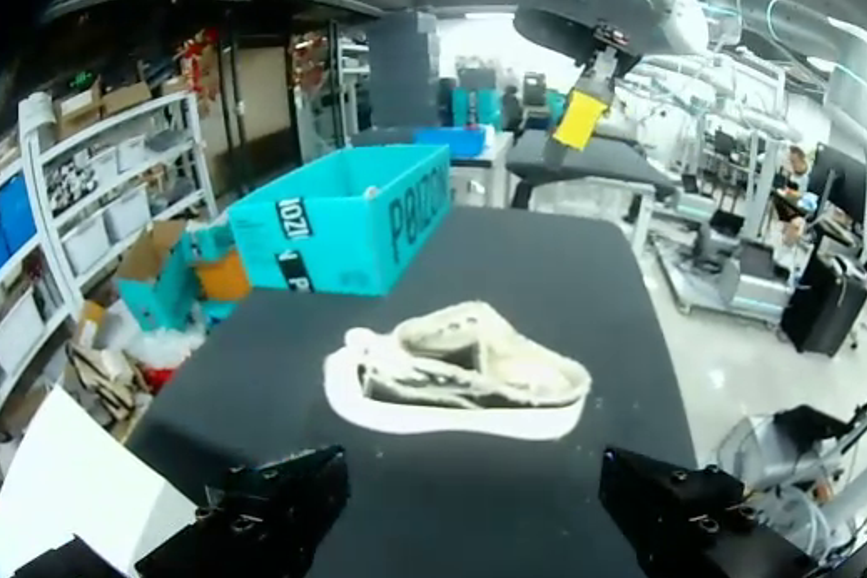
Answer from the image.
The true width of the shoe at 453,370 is 12.0 cm.
